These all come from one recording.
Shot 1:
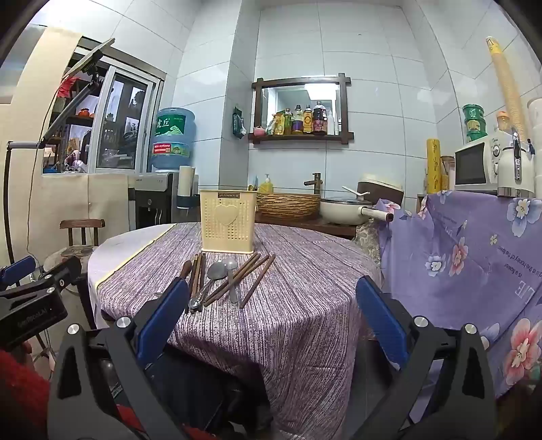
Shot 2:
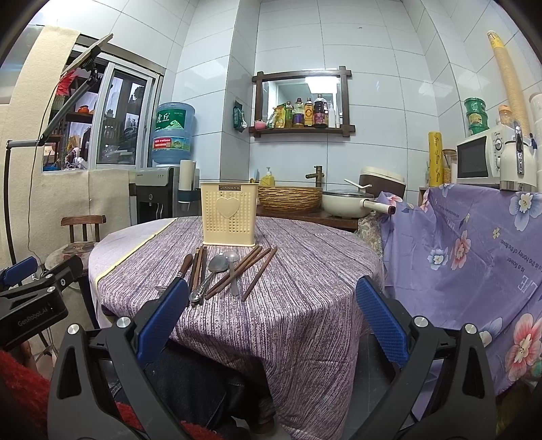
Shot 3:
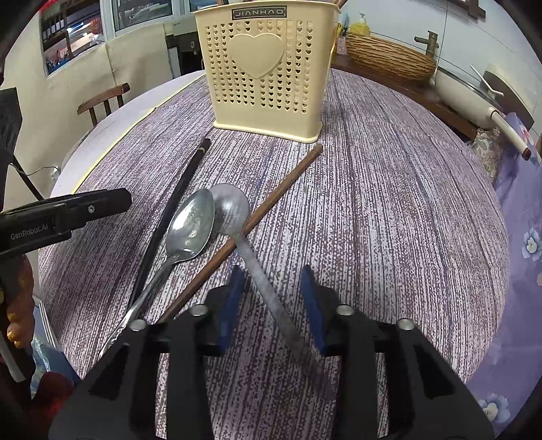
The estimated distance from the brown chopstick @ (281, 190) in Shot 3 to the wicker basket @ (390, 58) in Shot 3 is 69 cm.
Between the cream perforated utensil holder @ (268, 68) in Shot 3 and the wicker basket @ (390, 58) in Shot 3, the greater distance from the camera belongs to the wicker basket.
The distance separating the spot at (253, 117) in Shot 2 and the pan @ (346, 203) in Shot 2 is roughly 103 cm.
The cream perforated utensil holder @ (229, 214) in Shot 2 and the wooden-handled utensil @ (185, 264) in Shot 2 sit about 17 cm from each other.
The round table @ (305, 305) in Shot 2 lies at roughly 25 cm from the camera.
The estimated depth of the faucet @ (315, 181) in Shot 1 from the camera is 133 cm.
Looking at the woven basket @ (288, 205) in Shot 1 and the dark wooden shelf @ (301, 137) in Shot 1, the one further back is the dark wooden shelf.
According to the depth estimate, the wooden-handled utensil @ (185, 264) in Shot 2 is 35 cm from the camera.
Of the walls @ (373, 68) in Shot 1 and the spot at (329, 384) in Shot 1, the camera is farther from the walls @ (373, 68) in Shot 1.
